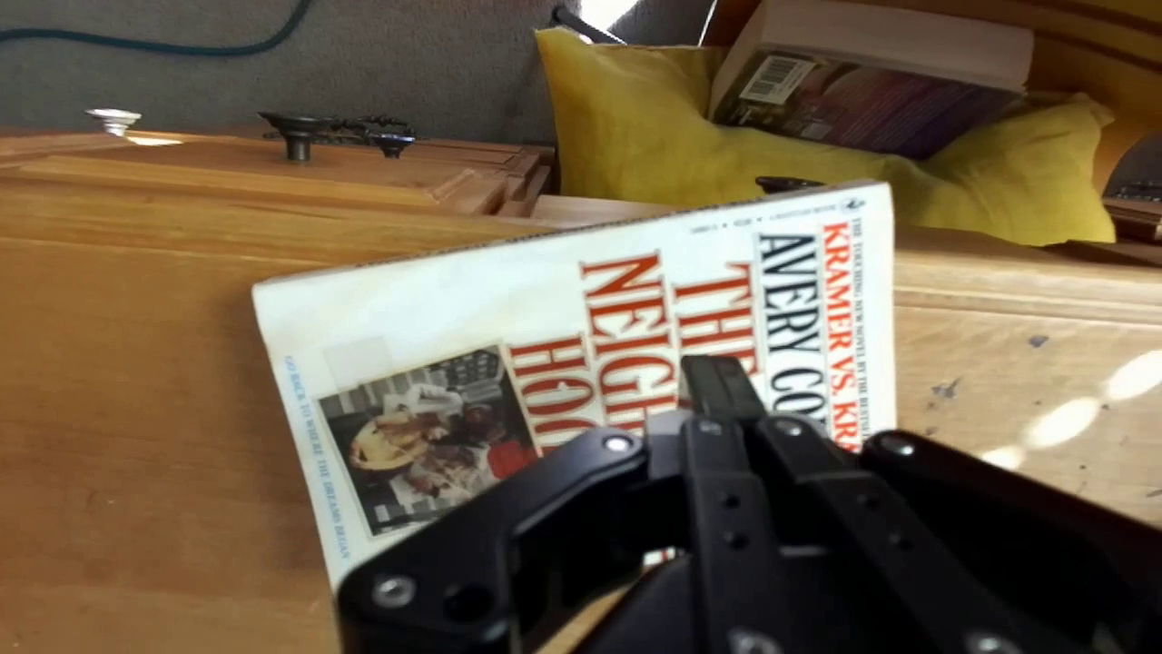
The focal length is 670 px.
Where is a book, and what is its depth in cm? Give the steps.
Location: (873, 78)
Edges: (727, 55), (1016, 100)
Size in the image = √((1016 - 727)² + (100 - 55)²) = 292 px
True size ≈ 17.7 cm
Distance from the camera = focal length · true size / size in the image = 670 · 17.7 / 292 = 40.6 cm
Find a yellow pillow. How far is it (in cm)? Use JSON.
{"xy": [1002, 184], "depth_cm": 44.6}
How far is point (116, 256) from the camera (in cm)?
20.1
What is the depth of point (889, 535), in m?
0.09
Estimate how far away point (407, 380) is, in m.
0.19
